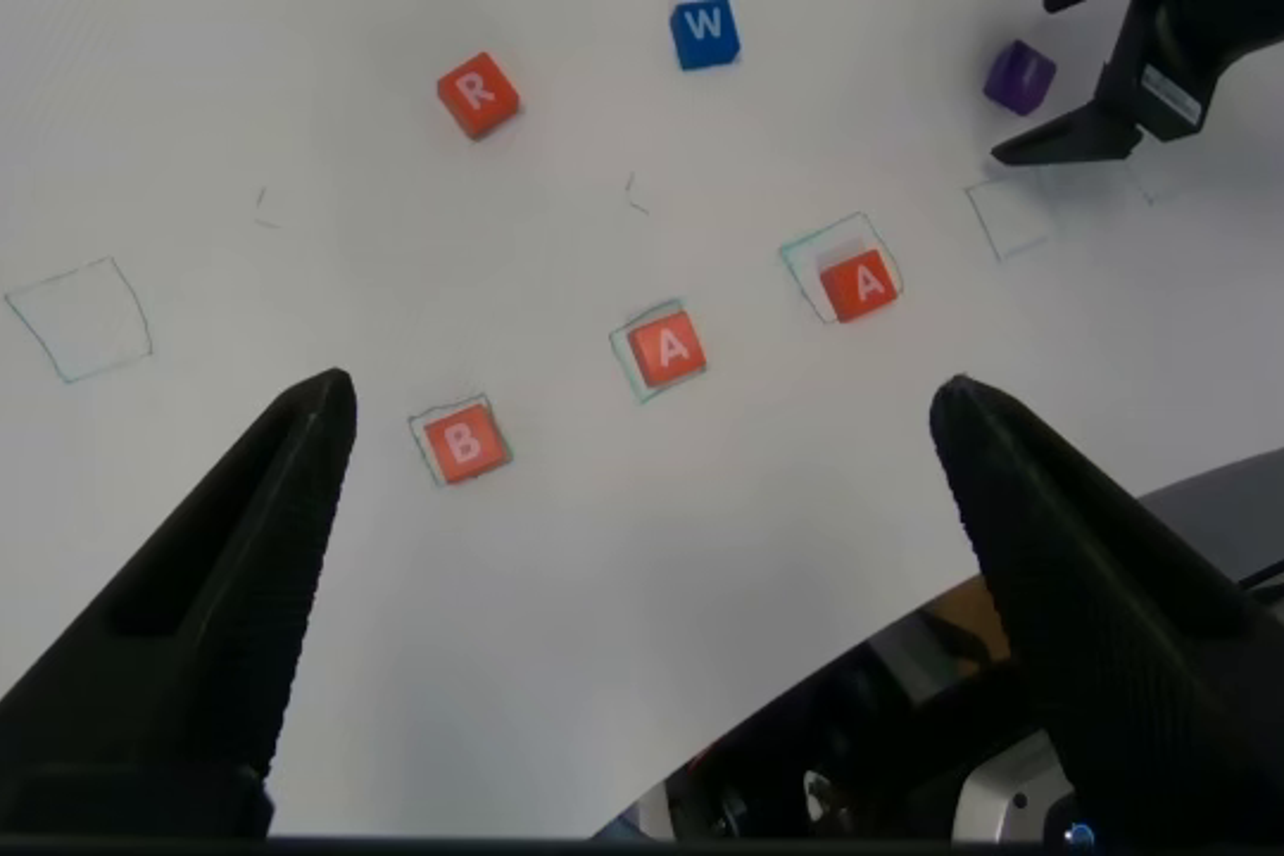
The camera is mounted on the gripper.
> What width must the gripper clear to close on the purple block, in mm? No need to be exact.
~34 mm
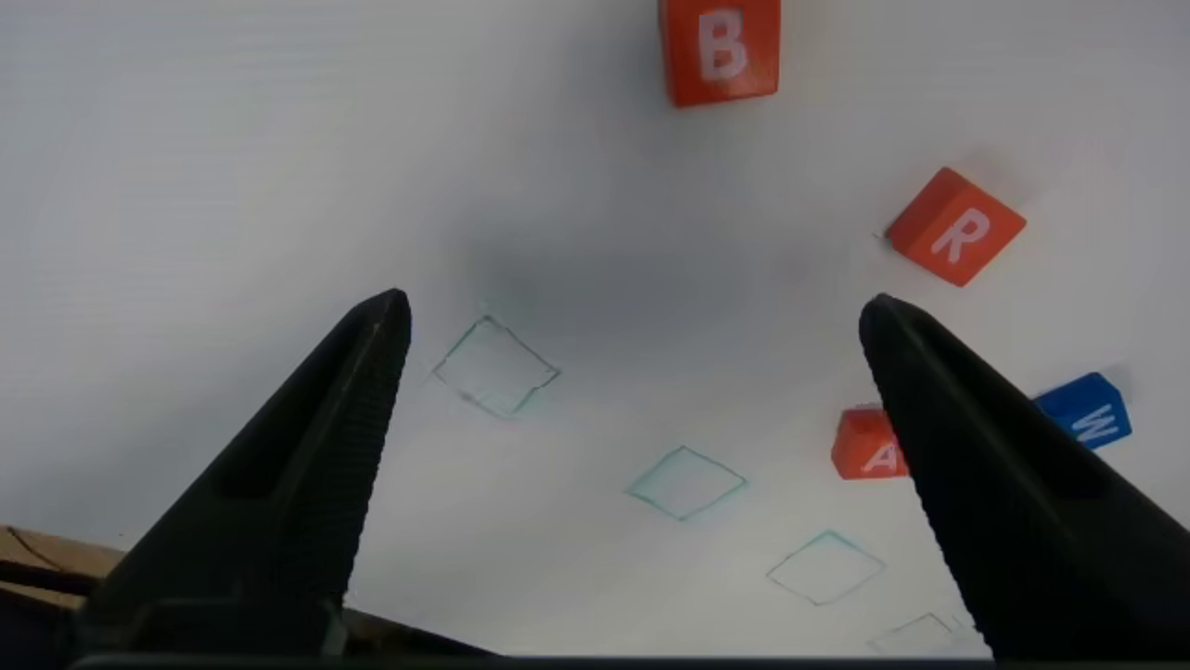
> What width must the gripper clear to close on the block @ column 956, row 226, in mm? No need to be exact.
~33 mm
